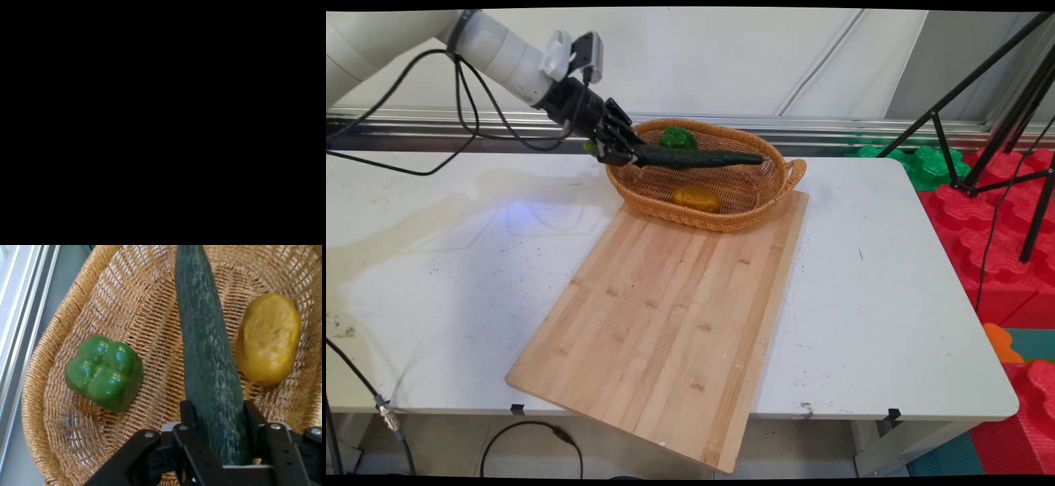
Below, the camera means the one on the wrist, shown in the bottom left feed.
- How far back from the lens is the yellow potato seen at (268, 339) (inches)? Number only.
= 10.5
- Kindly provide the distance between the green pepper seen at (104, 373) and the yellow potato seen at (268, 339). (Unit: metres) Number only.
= 0.147
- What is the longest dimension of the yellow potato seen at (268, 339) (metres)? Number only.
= 0.086
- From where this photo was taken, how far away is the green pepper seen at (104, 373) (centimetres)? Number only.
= 26.8
